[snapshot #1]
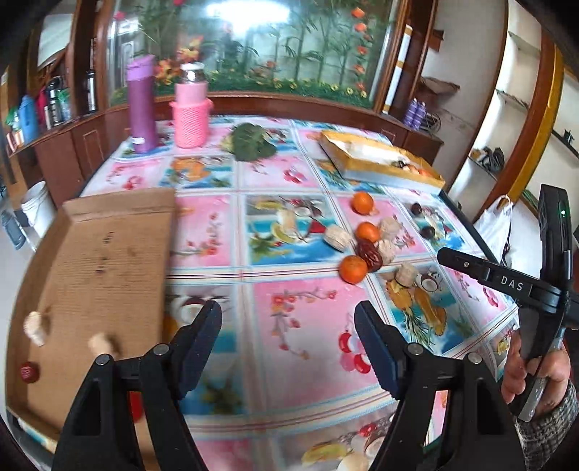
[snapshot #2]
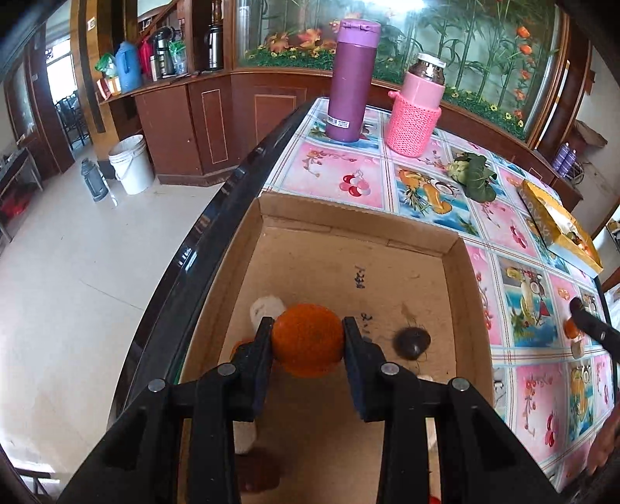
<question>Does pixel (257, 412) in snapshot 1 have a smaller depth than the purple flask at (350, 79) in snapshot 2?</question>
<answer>Yes.</answer>
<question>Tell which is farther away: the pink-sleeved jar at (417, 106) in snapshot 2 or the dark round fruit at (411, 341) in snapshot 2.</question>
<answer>The pink-sleeved jar.</answer>
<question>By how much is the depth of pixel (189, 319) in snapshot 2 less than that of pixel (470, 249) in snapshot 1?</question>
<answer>16.4 cm.</answer>
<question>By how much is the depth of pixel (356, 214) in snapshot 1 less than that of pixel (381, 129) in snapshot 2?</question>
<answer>8.2 cm.</answer>
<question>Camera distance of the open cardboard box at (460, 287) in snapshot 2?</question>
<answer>Approx. 19.0 cm.</answer>
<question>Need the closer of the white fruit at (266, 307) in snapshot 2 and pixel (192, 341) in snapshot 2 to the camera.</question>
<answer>Pixel (192, 341) in snapshot 2.</answer>
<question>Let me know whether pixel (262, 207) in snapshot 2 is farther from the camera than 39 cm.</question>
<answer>No.</answer>
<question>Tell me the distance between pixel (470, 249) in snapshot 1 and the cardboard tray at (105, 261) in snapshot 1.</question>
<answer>Approx. 59.7 cm.</answer>
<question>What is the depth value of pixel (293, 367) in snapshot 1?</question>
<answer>Approx. 16.9 cm.</answer>
